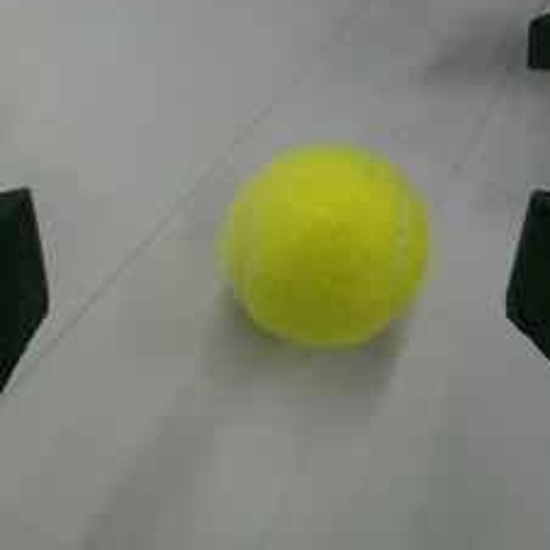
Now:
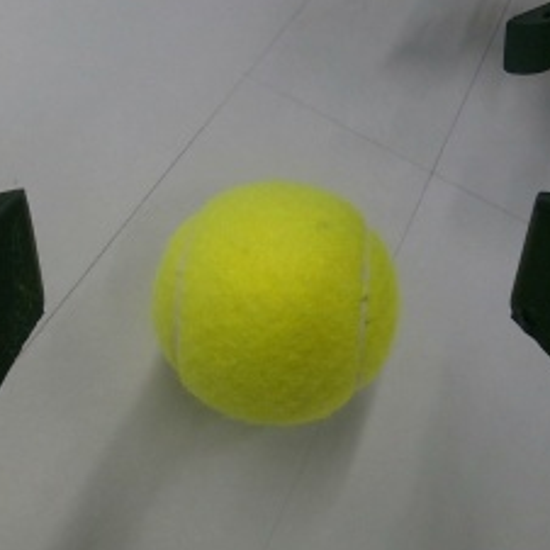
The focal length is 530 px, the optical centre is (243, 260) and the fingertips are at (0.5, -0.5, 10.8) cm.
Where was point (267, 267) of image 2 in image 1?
[323, 199]
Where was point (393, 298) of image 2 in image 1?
[423, 238]
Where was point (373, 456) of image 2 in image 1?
[403, 392]
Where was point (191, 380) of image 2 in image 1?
[254, 298]
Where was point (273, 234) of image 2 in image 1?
[329, 176]
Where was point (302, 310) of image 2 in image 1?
[352, 232]
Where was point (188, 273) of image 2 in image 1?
[259, 205]
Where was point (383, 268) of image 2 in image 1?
[416, 212]
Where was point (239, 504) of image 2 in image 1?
[287, 421]
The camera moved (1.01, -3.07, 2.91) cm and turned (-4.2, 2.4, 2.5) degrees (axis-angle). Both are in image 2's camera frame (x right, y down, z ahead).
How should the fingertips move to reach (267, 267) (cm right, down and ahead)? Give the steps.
In image 1: (323, 199)
Lens distortion: small
Corrected for the turn = (323, 199) rotated by (4.2, -2.4, -2.5) degrees = (298, 157)
Parallax in y = 157 − 267 = -110 px
Pixels from centre = 157 − 260 = -103 px
Depth = (focal length × move down − pixels from centre × move ahead) ÷ parallax = (530 × (-3.07) − (-103) × 2.91) ÷ (-110) = (-1627.1 − (-299.73)) ÷ (-110) = -1327.37 ÷ (-110) = 12.1 cm
Right of the camera = (x − centre x) × depth ÷ focal length = (267 − 243) × 12.1 ÷ 530 = 0.5 cm
Down from the camera = (y − centre y) × depth ÷ focal length = (267 − 260) × 12.1 ÷ 530 = 0.2 cm
From the fingertips = (right, down, depth) − fingertips = (0.5, 0.2, 12.1) − (0.5, -0.5, 10.8) = (0.0, 0.7, 1.3) cm
Between the fingers? maybe
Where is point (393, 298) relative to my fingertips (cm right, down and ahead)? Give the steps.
In image 1: (423, 238)
Lens distortion: small
Corrected for the turn = (423, 238) rotated by (4.2, -2.4, -2.5) degrees = (398, 192)
Parallax in y = 192 − 298 = -106 px
Pixels from centre = 192 − 260 = -68 px
Depth = (focal length × move down − pixels from centre × move ahead) ÷ parallax = (530 × (-3.07) − (-68) × 2.91) ÷ (-106) = (-1627.1 − (-197.88)) ÷ (-106) = -1429.22 ÷ (-106) = 13.5 cm
Right of the camera = (x − centre x) × depth ÷ focal length = (393 − 243) × 13.5 ÷ 530 = 3.8 cm
Down from the camera = (y − centre y) × depth ÷ focal length = (298 − 260) × 13.5 ÷ 530 = 1.0 cm
From the fingertips = (right, down, depth) − fingertips = (3.8, 1.0, 13.5) − (0.5, -0.5, 10.8) = (3.3, 1.5, 2.7) cm
Between the fingers? no
